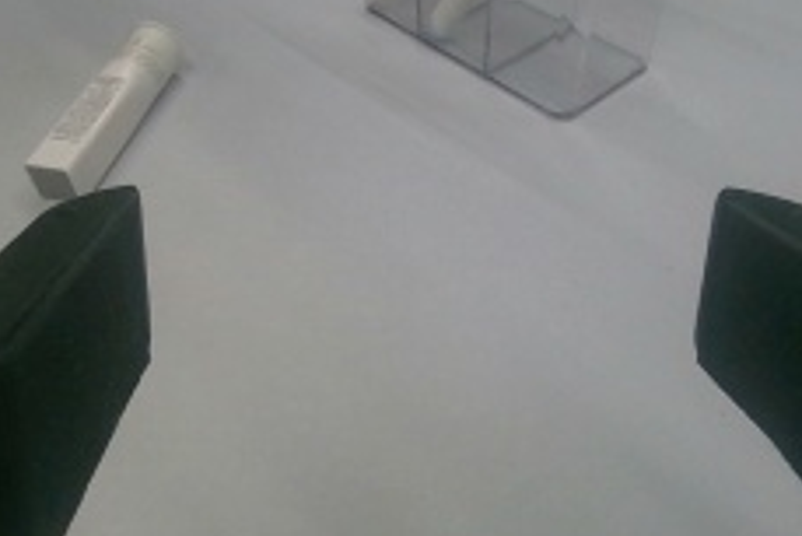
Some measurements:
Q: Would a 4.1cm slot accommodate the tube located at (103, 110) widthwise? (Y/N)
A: Y
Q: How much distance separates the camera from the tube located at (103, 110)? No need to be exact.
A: roughly 29cm
